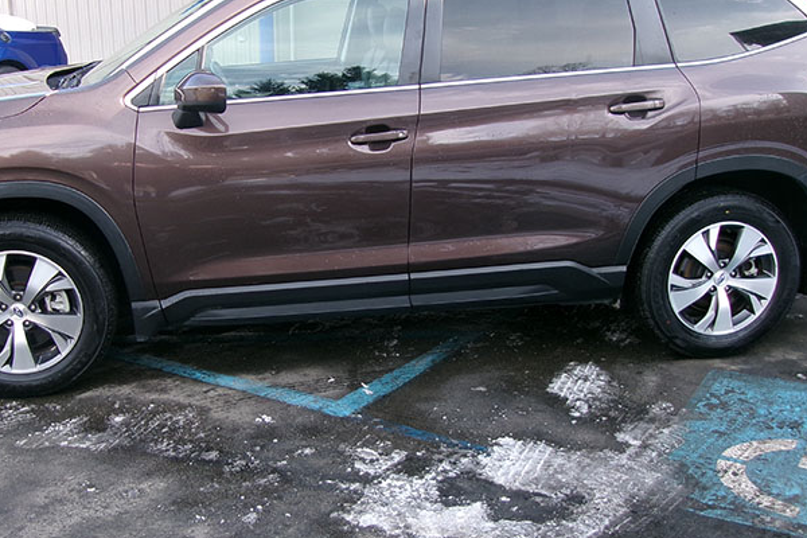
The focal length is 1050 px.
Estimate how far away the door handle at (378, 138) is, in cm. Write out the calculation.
Edge pixels: (349, 138), (407, 138)
Actual span: about 22.6 cm
Span in pixels = 407 - 349 = 58 px
Distance = focal length * actual span / span in pixels = 1050 * 22.6 / 58 = 409.1 cm
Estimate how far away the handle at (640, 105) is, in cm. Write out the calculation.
Edge pixels: (608, 108), (664, 105)
Actual span: about 22.4 cm
Span in pixels = sqrt((664 - 608)^2 + (108 - 105)^2) = 56 px
Distance = focal length * actual span / span in pixels = 1050 * 22.4 / 56 = 420.0 cm
